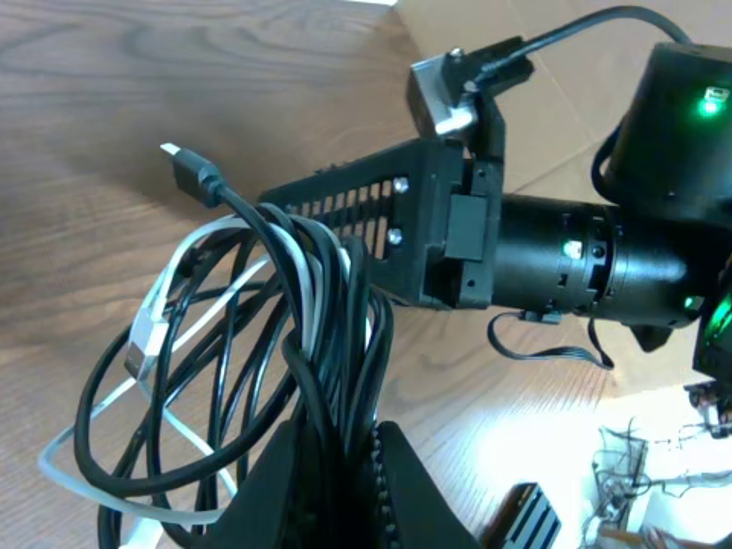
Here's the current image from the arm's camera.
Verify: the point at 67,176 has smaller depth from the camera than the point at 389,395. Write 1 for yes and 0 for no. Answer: 1
